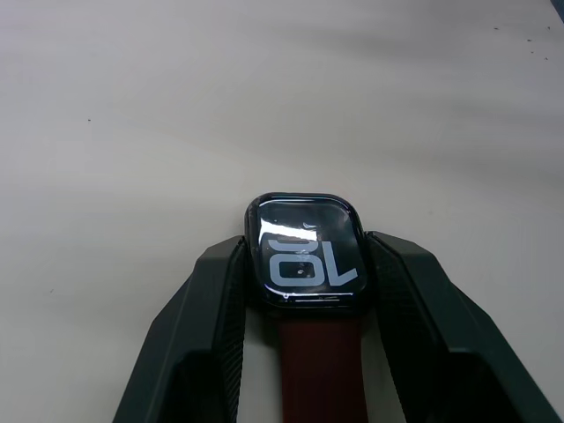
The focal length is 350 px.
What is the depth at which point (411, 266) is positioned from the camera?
73 millimetres

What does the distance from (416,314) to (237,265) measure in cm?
4.0

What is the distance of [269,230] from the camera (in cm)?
9.6

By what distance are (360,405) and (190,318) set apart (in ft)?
0.150

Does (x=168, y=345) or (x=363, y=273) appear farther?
(x=363, y=273)

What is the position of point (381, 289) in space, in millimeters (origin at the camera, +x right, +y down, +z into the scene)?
(25, 19, 86)

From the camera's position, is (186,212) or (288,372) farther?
(186,212)

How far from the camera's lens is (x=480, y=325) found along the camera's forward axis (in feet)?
0.200

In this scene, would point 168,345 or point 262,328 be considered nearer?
point 168,345

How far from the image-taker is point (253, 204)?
10.4cm

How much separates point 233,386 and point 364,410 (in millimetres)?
31

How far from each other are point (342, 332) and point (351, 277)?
0.014 m

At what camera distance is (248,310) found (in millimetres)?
99

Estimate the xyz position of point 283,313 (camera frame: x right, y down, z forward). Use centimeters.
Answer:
(0.0, 2.5, 8.5)

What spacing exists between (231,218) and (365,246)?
0.045 meters

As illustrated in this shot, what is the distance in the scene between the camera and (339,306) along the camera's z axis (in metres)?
0.086

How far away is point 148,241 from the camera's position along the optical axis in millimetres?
106

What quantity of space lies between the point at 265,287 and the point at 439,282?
1.54 inches

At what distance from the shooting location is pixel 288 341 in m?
0.084

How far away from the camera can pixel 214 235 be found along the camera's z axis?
0.112 m

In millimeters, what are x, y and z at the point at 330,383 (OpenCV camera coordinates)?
(11, 40, 80)
